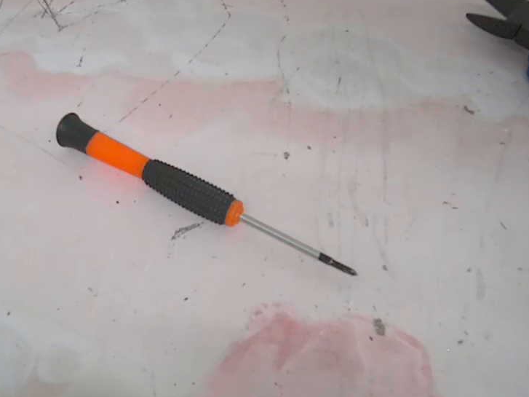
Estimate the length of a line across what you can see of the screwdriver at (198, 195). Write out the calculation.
Actual size ≈ 14.4 cm
Opposite edges: (58, 124), (355, 275)
Size in the image = √((355 − 58)² + (275 − 124)²) = 333 px
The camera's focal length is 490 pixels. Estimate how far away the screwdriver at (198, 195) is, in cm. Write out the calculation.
Depth = focal length × actual size ÷ size in the image = 490 × 14.4 ÷ 333 = 21.2 cm
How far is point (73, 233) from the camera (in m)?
0.21
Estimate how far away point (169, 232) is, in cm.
20.4
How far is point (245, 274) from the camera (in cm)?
19.1
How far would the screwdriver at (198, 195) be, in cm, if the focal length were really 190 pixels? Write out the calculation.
Depth = focal length × actual size ÷ size in the image = 190 × 14.4 ÷ 333 = 8.2 cm
